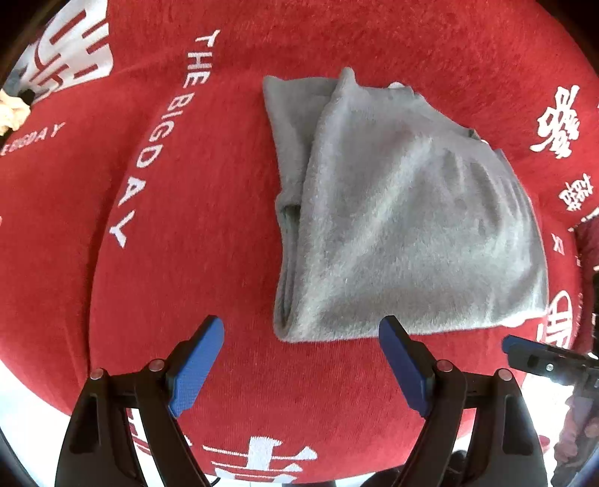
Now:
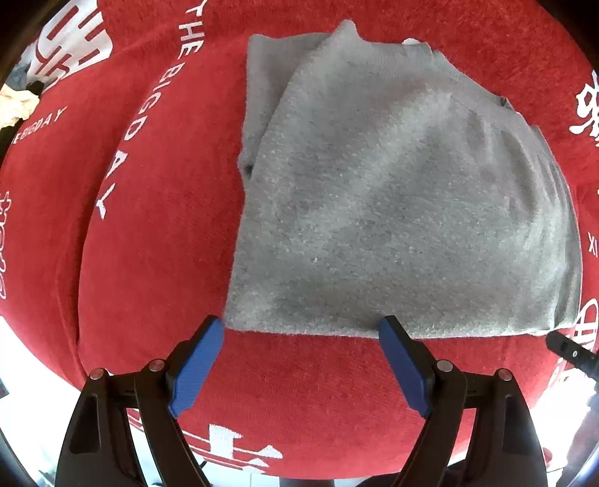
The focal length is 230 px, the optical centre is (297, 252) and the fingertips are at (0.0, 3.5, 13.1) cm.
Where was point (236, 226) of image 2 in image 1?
[278, 253]
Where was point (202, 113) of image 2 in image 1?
[226, 148]
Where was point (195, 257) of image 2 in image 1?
[237, 281]
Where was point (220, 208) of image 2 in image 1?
[258, 238]
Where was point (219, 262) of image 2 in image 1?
[262, 284]
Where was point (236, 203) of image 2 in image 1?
[273, 234]
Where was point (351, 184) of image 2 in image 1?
[370, 221]
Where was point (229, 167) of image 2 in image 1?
[262, 202]
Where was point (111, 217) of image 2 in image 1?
[133, 245]
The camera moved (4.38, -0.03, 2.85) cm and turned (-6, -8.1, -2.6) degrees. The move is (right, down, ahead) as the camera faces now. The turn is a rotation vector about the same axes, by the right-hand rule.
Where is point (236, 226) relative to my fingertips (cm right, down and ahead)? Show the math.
Match in image 1: (278, 253)
Lens distortion: small
With the camera's turn undone = (278, 253) rotated by (6, 8.1, 2.6) degrees = (311, 229)
Shift in x = 311 - 236 = 75 px
Pixels from centre = 311 - 297 = 14 px
Depth = (focal length * move right - pixels from centre * move ahead) / shift = (230 * 4.38 - 14 * 2.85) / 75 = (1007.4 - 39.9) / 75 = 967.5 / 75 = 12.9 cm
Right of the camera = (x - centre x) * depth / focal length = (236 - 297) * 12.9 / 230 = -3.4 cm
Down from the camera = (y - centre y) * depth / focal length = (226 - 252) * 12.9 / 230 = -1.5 cm
Offset = (right, down, depth) - fingertips = (-3.4, -1.5, 12.9) - (0.0, 3.5, 13.1) = (-3.4, -5.0, -0.2) cm
Would the fingertips close on that exact spot? no
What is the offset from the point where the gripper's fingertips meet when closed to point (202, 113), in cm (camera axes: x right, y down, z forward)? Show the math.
Match in image 1: (226, 148)
Lens distortion: too large to triangulate
Estimated depth: about 15.0 cm
Right of the camera: about -7.7 cm
Down from the camera: about -11.3 cm
Offset = (right, down, depth) - fingertips = (-7.7, -11.3, 15.0) - (0.0, 3.5, 13.1) = (-7.7, -14.8, 1.9) cm
Would the fingertips close on that exact spot? no
